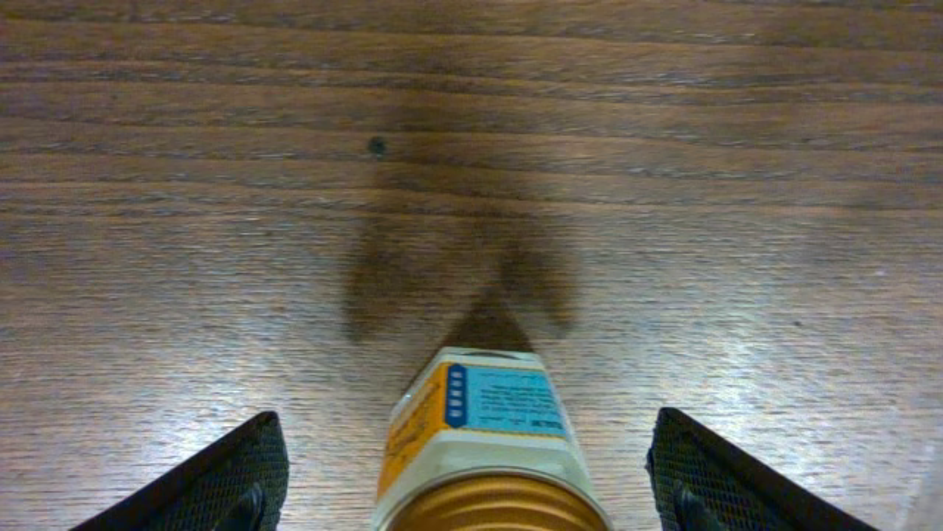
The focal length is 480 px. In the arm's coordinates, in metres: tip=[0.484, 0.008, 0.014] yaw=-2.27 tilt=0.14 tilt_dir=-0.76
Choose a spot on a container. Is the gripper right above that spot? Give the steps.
Container: at (482, 459)
Spot straight below the gripper: (469, 377)
Gap right in the picture ≈ 0.001 m
Gap up in the picture ≈ 0.009 m, after correcting for the viewing angle (in raw pixels, the point is below the landing spot)
Picture right, in the arm's axes = (cos(yaw), sin(yaw)) = (cos(-2.27), sin(-2.27)) = (-0.644, -0.765)
Picture up, in the arm's axes = (-sin(yaw), cos(yaw)) = (0.765, -0.644)
Move = gap right · picture right + gap up · picture up = 0.001 · (-0.644, -0.765) + 0.009 · (0.765, -0.644) = (0.006, -0.007) m
Goal = tip + move = (0.484, 0.008) + (0.006, -0.007) = (0.490, 0.001) m
Length of the move = √(0.006² + (-0.007)²) = 0.009 m
Lined up (within 0.02 m)? 0.009 < 0.02, so yes
